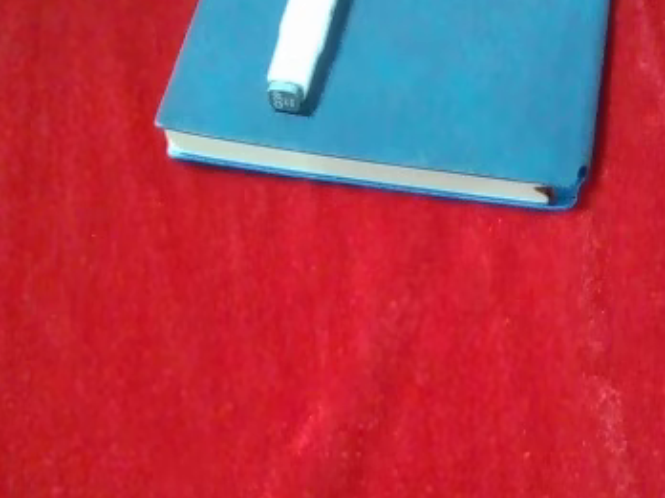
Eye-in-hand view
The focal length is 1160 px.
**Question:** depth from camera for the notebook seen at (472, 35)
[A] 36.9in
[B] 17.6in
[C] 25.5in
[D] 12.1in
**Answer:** B

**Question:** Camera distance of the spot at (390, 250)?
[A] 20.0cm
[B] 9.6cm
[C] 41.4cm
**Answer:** C

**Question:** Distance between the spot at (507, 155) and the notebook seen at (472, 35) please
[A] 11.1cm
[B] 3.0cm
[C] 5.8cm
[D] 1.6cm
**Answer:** C

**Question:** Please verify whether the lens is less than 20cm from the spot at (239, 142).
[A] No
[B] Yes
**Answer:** A

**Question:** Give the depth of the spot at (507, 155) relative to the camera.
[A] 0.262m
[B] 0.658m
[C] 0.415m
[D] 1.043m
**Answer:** C

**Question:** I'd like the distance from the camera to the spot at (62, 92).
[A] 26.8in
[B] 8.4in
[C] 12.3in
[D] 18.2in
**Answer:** D

